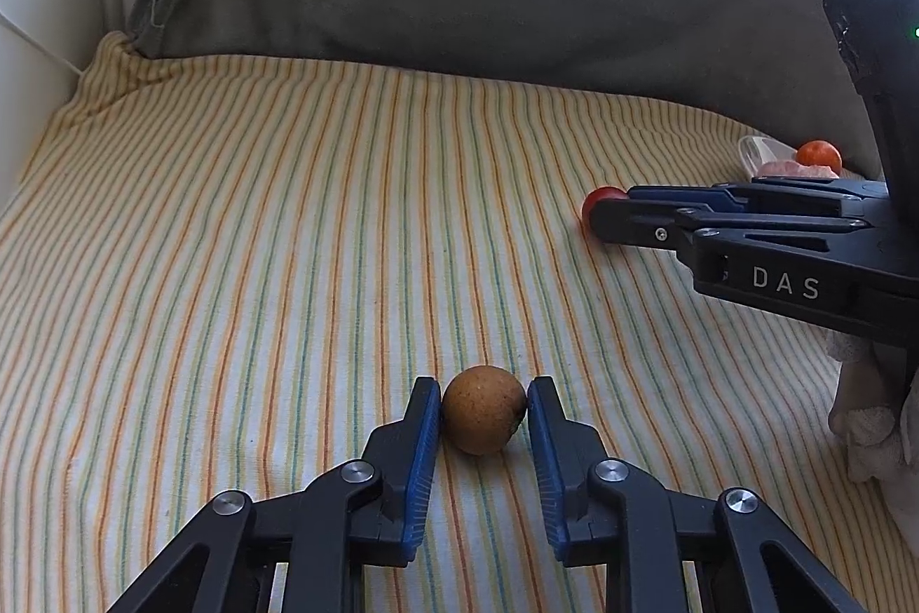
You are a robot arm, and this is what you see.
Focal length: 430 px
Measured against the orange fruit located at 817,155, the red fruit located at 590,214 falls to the left in the image.
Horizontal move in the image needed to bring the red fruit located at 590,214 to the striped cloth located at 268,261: left.
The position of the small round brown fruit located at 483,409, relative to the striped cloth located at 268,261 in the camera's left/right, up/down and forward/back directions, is 8.3 cm to the right, 4.2 cm down and 4.0 cm back.
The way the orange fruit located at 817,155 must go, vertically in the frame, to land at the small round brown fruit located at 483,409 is down.
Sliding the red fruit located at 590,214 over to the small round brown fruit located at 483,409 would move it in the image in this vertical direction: down.
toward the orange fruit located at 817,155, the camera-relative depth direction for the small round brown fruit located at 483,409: farther
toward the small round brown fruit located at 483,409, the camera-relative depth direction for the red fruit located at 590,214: closer
